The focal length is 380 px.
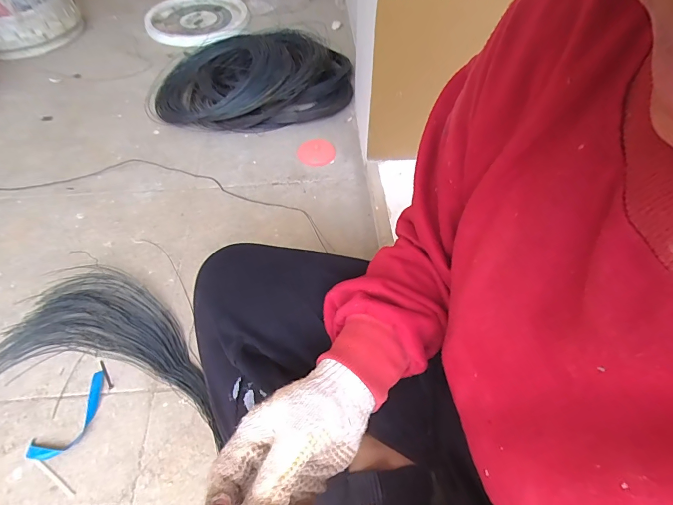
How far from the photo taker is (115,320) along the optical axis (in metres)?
0.553

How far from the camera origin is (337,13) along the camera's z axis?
1.361m

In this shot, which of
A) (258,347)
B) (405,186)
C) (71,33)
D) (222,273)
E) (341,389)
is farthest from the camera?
(71,33)

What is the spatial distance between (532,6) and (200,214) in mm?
606

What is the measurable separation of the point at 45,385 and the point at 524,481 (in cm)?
57.9

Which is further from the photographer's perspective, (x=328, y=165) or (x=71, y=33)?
(x=71, y=33)

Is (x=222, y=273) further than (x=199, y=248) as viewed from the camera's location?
No

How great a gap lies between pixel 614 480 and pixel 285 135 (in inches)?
30.12

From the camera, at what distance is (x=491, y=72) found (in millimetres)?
224

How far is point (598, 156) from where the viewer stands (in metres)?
0.175

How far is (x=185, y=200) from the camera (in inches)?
27.93

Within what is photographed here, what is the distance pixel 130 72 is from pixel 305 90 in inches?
16.95

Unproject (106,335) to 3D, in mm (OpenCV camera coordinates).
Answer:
(-329, 118, 537)

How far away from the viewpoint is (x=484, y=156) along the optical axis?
0.240 m

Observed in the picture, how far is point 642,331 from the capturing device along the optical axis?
6.20 inches

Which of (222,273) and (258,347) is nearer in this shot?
(258,347)

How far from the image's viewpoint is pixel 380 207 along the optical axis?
0.687m

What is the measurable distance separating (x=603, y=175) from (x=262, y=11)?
1195 mm

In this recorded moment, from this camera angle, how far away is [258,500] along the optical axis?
237 mm

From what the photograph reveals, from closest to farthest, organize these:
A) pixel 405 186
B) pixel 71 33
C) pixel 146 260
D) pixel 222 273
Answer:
pixel 222 273 < pixel 146 260 < pixel 405 186 < pixel 71 33

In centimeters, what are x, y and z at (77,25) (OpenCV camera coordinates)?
(-64.4, -56.5, 93.3)

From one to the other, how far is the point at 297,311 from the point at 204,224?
37.2cm

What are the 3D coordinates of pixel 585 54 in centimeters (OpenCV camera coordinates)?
(11.7, -9.3, 17.7)
